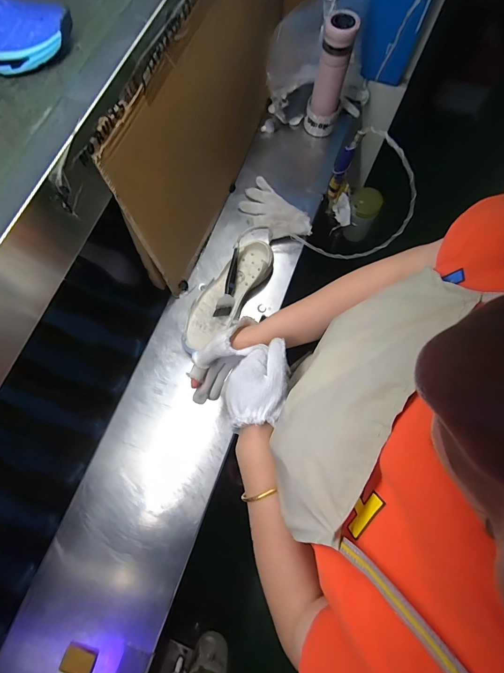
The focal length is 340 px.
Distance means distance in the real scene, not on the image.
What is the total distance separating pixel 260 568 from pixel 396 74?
3.916 ft

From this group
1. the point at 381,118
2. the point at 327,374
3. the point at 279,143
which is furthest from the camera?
the point at 381,118

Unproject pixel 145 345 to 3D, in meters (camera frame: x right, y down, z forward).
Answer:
(-0.238, 0.021, 0.738)

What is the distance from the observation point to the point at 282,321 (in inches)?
17.90

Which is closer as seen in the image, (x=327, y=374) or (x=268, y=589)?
(x=327, y=374)

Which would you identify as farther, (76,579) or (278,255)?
(278,255)

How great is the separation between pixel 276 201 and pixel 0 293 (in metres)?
0.599

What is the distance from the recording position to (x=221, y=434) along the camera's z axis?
65.2 centimetres

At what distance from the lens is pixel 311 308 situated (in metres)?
0.434

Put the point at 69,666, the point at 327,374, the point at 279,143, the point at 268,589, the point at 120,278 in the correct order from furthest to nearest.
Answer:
the point at 279,143
the point at 120,278
the point at 69,666
the point at 268,589
the point at 327,374

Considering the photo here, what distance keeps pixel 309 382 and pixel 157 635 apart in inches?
21.41

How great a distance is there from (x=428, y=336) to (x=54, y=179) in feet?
1.199

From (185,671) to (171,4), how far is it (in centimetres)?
100.7

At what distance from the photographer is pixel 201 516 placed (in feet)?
2.009

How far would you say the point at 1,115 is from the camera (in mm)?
343

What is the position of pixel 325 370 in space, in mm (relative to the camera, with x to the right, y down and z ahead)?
(67, 31, 310)

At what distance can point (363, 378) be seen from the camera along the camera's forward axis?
26.3 centimetres

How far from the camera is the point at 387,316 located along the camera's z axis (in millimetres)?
287

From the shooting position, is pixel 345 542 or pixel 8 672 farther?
pixel 8 672

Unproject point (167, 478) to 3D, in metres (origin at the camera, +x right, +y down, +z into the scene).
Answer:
(-0.160, 0.270, 0.629)

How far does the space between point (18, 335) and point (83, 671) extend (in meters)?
0.554

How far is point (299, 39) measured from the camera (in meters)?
0.785

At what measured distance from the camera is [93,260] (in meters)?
0.772
